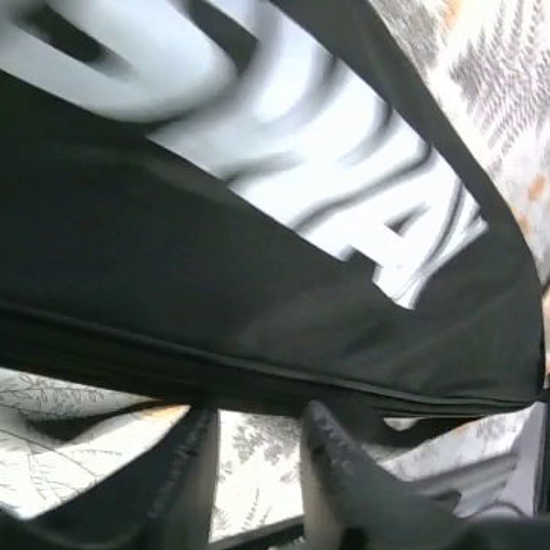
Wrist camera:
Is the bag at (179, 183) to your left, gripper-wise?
yes
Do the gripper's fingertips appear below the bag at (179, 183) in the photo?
Yes.
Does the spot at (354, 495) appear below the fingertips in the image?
Yes.
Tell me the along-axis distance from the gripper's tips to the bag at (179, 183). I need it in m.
The along-axis distance from the fingertips to the bag at (179, 183) works out to 0.070 m.
